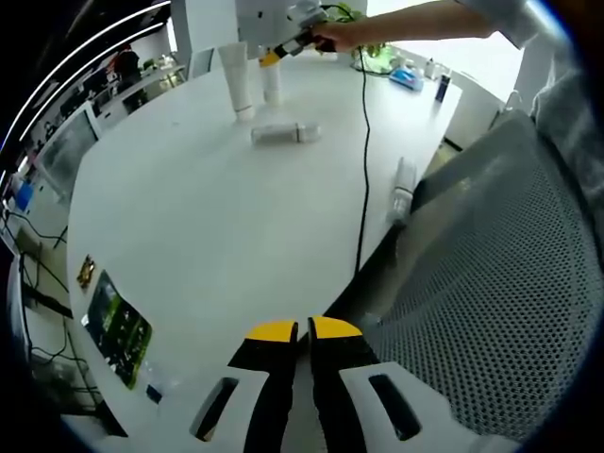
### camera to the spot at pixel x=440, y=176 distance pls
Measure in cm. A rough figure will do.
26

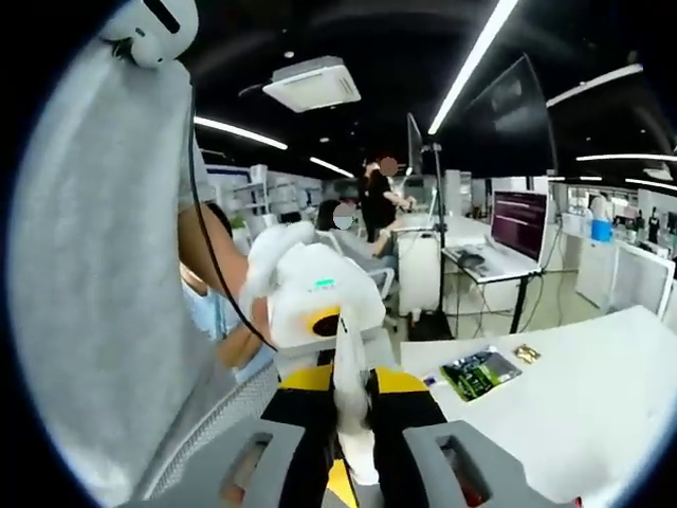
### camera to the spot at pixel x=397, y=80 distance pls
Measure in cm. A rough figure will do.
224

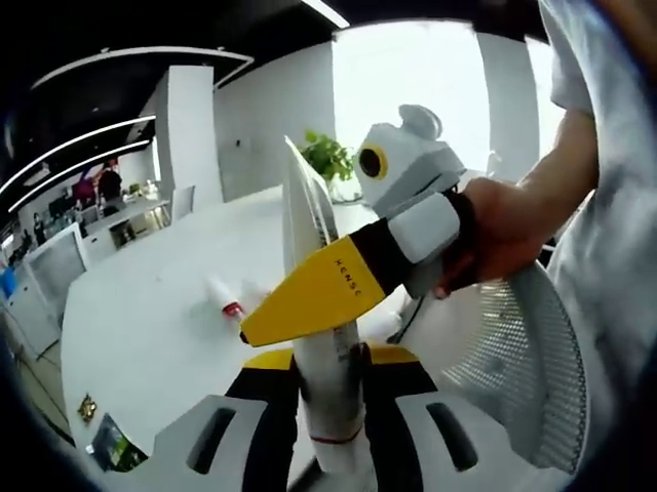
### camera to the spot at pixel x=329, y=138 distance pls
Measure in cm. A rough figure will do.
111

